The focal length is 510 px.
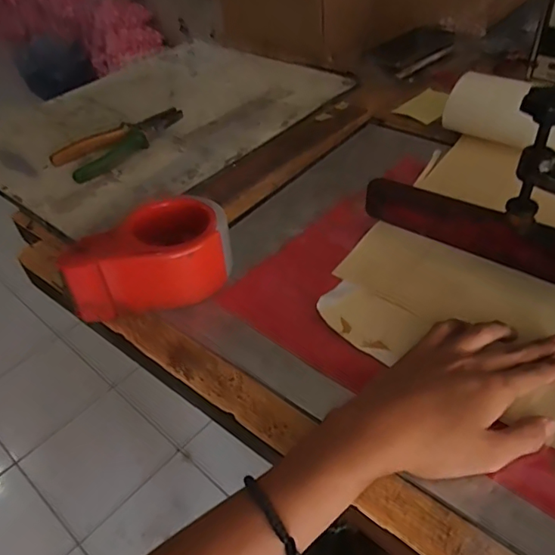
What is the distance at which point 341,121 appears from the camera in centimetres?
68.0

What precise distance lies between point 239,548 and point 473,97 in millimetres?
529

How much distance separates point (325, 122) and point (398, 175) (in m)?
0.148

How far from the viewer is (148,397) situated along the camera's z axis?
4.641 ft

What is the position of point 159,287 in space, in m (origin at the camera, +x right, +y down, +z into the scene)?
(-0.099, 0.009, 0.430)

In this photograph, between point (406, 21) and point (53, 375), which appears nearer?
point (406, 21)

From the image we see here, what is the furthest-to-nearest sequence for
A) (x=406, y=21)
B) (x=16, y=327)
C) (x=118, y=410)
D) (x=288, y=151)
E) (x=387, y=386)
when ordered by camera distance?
(x=16, y=327), (x=118, y=410), (x=406, y=21), (x=288, y=151), (x=387, y=386)

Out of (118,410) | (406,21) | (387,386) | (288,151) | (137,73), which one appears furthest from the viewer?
(118,410)

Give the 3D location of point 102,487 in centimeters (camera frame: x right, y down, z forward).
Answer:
(-45.1, 54.1, 132.0)

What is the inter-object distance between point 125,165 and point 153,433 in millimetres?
955

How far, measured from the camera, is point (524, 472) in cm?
32.6

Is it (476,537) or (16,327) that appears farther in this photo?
(16,327)

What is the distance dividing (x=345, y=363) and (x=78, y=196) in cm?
37.5

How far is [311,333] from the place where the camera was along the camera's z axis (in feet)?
1.358

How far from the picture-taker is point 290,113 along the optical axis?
0.696 meters

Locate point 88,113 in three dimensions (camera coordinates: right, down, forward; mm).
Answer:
(-277, -241, 750)

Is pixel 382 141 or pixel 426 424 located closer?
pixel 426 424

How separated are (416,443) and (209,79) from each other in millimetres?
674

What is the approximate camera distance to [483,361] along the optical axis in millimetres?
352

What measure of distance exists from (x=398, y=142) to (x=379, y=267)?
236 millimetres

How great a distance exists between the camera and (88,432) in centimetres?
138.1

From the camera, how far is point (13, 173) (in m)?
0.604

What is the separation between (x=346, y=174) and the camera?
58.2 cm
